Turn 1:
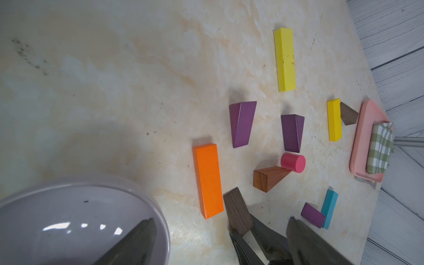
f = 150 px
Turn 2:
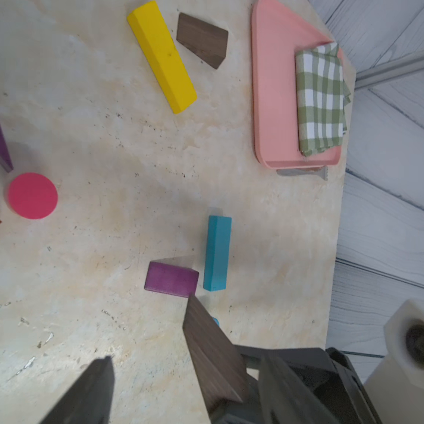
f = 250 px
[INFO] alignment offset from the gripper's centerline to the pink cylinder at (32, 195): 100 millimeters to the left, 27 millimeters up.
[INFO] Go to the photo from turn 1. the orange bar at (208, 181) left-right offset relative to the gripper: 12 millimeters to the left.
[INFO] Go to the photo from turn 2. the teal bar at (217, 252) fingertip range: 229 millimeters.
